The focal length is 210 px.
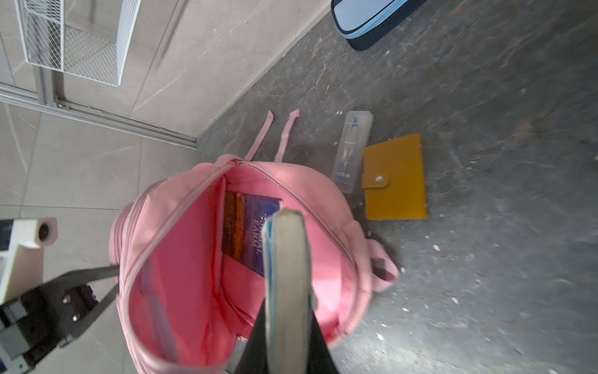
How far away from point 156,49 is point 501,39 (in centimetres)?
64.2

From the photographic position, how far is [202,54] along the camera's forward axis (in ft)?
1.75

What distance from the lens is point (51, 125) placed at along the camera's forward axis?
0.63 meters

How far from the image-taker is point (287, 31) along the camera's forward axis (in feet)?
1.61

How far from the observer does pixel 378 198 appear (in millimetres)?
301

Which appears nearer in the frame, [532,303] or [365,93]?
[532,303]

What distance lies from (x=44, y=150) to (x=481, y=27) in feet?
3.30

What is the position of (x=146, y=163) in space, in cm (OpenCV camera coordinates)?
(-52.2, -8.3, 78.2)

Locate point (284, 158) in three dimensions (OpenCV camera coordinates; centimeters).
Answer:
(-0.5, -6.1, 47.5)

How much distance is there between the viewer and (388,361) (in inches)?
11.26

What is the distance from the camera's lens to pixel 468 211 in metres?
0.24

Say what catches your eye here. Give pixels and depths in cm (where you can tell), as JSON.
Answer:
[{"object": "yellow snap wallet", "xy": [394, 181], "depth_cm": 28.9}, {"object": "blue pencil case", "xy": [372, 16], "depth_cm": 31.3}, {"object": "clear pen box", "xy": [352, 148]}]

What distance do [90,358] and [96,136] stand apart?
62.2cm

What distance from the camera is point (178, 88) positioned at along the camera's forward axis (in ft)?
2.08

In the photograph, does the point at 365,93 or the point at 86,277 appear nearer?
the point at 86,277

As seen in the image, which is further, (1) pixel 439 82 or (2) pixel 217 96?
(2) pixel 217 96

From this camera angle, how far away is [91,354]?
58.9 centimetres

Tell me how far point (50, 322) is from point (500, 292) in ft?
1.56
